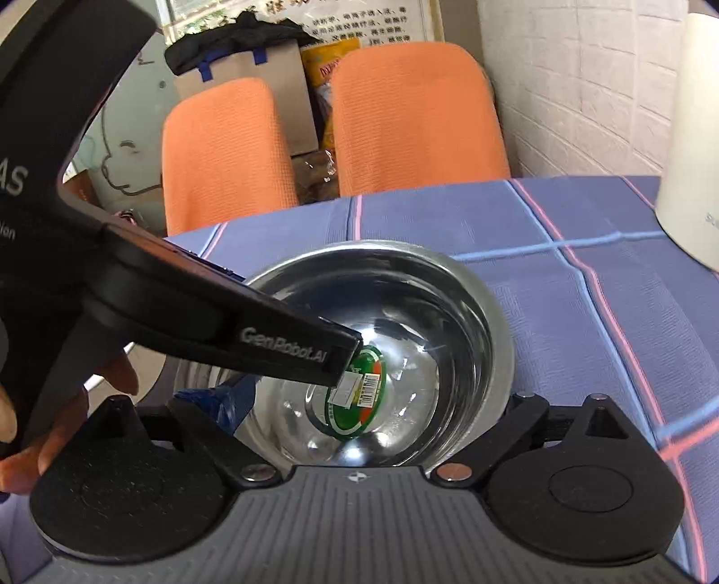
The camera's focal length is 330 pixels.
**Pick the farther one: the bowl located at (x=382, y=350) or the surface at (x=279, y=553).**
The bowl located at (x=382, y=350).

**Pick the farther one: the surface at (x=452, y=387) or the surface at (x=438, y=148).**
The surface at (x=438, y=148).

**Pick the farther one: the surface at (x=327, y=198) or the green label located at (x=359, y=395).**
The surface at (x=327, y=198).

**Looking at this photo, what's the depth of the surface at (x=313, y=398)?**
5.7 inches.

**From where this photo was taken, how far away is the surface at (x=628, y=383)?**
5.0 inches.

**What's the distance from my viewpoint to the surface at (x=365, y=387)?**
5.6 inches.

